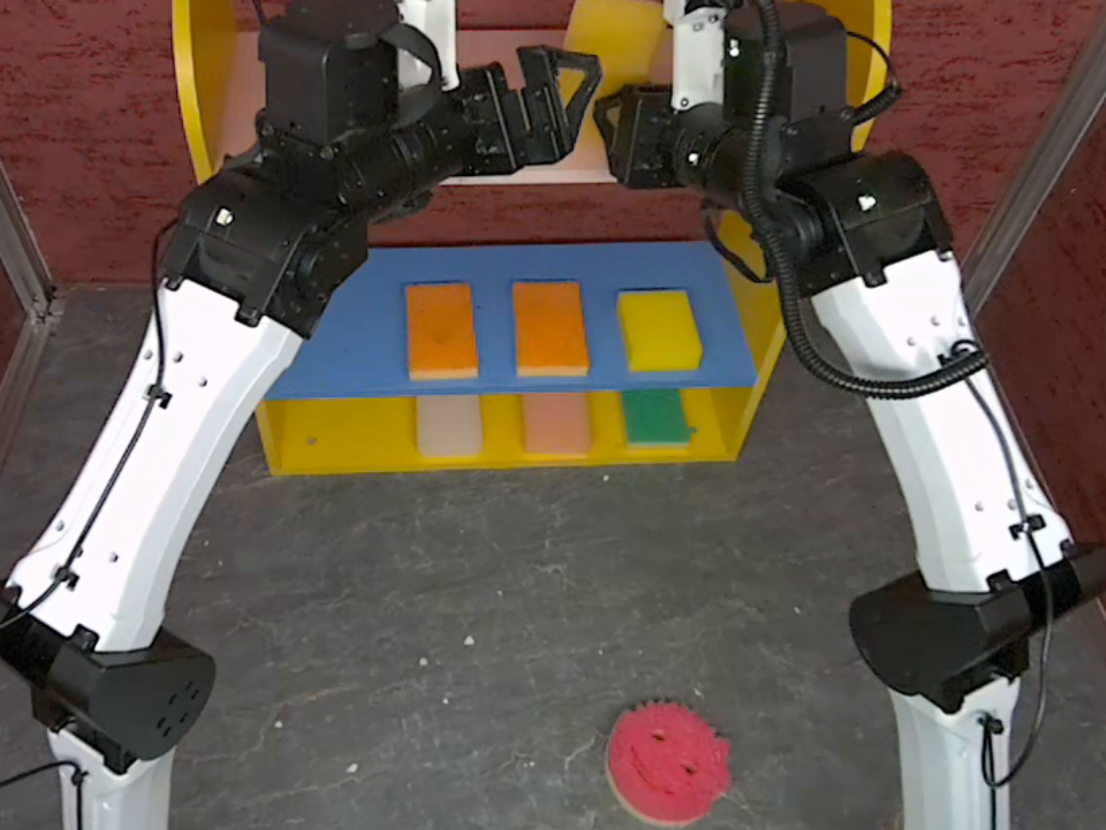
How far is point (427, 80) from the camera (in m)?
0.588
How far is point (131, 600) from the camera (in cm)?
47.4
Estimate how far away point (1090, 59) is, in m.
0.998
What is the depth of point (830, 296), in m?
0.543
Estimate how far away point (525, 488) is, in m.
1.049
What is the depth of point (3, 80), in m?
1.043
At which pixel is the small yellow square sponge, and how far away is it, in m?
(654, 336), 0.971 m
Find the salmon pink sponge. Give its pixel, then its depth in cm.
(556, 423), 105.9 cm
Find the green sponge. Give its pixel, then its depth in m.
(654, 413), 1.079 m
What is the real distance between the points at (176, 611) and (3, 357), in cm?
46.4
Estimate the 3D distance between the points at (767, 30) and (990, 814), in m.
0.500
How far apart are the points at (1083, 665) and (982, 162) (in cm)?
56.1
